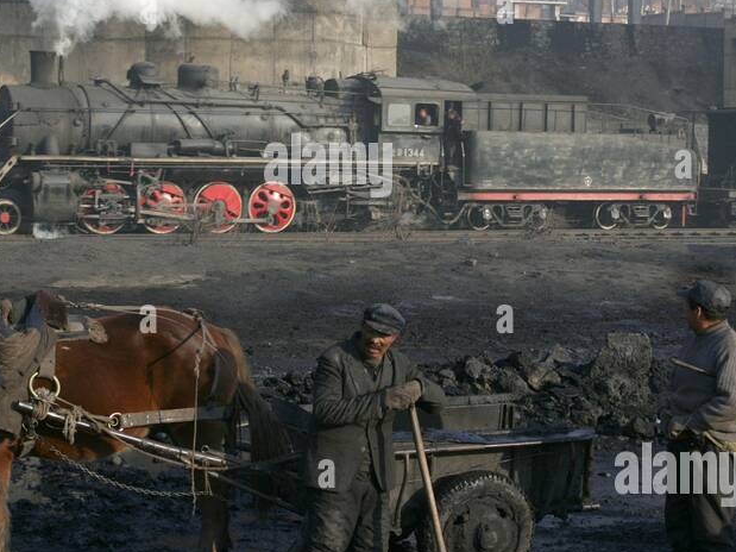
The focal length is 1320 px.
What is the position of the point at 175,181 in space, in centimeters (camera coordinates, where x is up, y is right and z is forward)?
(202, -412, 2794)

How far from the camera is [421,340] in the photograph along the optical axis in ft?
52.5

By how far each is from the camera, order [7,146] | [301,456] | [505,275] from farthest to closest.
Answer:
1. [7,146]
2. [505,275]
3. [301,456]

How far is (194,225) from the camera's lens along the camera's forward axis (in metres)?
25.3

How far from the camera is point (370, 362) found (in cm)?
655

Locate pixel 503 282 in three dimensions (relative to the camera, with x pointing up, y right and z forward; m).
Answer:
(-0.10, 2.09, 20.42)

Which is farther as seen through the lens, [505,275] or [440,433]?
[505,275]

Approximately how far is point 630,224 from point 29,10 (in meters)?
16.2

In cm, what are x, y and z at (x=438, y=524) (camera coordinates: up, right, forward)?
(-129, 36, 692)

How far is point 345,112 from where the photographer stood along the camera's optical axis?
3037 centimetres

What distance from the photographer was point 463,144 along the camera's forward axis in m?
31.1

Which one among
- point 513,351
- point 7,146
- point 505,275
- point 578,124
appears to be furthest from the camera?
point 578,124

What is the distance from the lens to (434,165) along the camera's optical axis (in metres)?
31.2

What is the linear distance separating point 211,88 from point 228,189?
2670 mm

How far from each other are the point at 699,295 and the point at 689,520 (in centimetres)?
122

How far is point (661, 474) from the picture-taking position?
10.5 m

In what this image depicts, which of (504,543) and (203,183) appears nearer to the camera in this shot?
(504,543)

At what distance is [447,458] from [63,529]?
116 inches

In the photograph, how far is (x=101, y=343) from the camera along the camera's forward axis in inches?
294

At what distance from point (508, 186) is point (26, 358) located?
25.1 meters

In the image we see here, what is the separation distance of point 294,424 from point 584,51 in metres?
45.8

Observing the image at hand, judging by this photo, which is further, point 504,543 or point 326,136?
point 326,136

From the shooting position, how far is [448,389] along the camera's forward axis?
1216 centimetres
